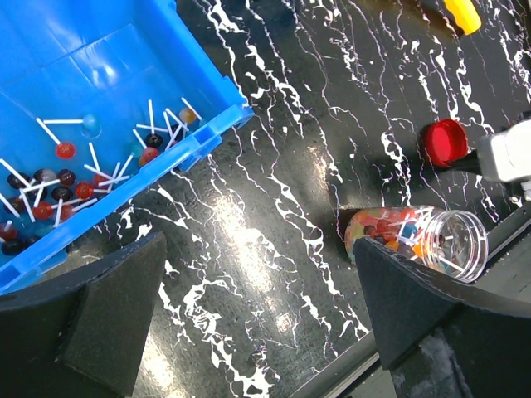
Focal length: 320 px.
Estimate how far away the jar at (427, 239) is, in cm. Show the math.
Physical span: about 13.2 cm
Edge pixels: (348, 226), (487, 250)
Apparent span = sqrt((487 - 348)^2 + (250 - 226)^2) = 141 px
Depth = focal length * physical span / apparent span = 320 * 13.2 / 141 = 30.0 cm
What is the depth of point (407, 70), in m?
0.427
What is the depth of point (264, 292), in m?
0.339
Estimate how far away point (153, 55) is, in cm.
30.8
